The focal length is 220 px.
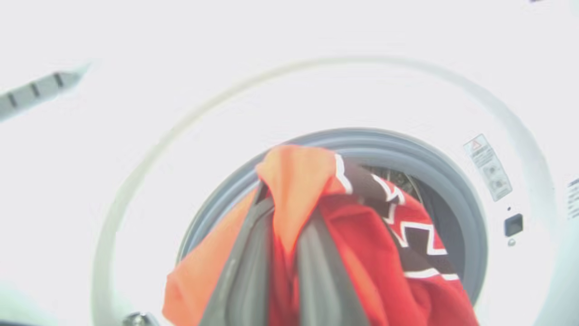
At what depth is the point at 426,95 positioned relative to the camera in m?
0.205

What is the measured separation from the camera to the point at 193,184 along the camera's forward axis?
211mm

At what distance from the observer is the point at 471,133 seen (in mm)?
219

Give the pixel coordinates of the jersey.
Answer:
(406,235)

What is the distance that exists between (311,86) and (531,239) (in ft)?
1.042

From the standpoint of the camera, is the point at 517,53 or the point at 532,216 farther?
the point at 532,216

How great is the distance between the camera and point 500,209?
0.241 meters

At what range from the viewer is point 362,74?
19.3cm

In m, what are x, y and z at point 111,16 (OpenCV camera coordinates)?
(-0.138, -0.109, 0.169)

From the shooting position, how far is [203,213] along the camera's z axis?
21.8 centimetres

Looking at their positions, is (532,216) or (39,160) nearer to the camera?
(39,160)

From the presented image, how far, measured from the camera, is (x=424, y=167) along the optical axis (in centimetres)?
22.1

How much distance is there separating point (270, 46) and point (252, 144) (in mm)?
84

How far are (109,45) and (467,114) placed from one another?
32.2 cm

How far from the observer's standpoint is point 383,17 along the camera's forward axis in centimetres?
17.7

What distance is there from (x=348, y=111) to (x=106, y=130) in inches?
8.22

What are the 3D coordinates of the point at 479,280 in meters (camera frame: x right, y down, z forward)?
(0.231, 0.148, 0.257)
